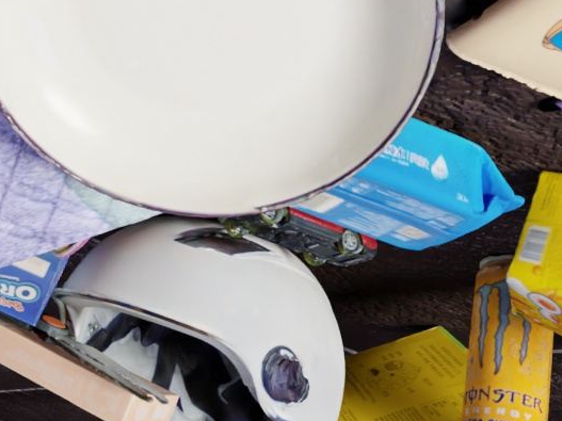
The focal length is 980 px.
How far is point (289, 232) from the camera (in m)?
0.666
